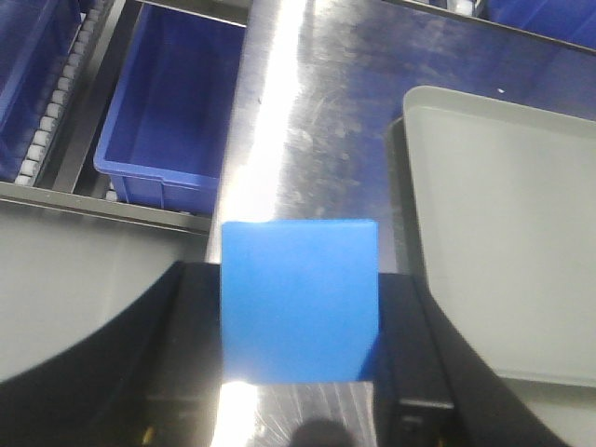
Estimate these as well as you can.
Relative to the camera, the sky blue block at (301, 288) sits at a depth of 9.7 centimeters.
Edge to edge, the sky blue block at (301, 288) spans 3.3 centimeters.
